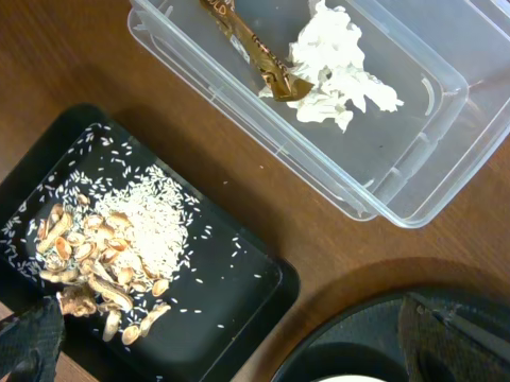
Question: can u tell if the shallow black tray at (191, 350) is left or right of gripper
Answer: Confirmed: left.

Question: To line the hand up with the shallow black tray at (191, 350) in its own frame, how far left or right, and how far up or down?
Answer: Move 4.2 cm left and 22.1 cm down.

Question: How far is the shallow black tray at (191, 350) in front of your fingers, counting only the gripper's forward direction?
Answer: Around 16.8 cm to go.

